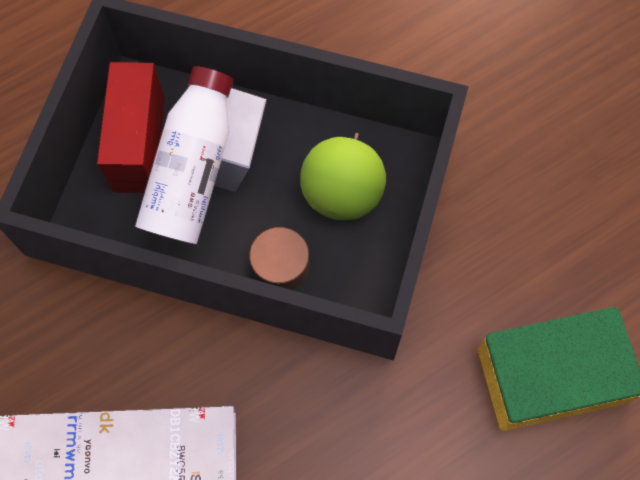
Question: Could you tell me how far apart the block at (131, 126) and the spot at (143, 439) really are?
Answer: 23.3 centimeters

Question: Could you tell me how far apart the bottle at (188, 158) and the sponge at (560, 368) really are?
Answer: 29.8 centimeters

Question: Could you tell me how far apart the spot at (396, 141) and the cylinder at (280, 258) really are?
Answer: 14.6 centimeters

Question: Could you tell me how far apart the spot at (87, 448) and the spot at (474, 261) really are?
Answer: 32.1 centimeters

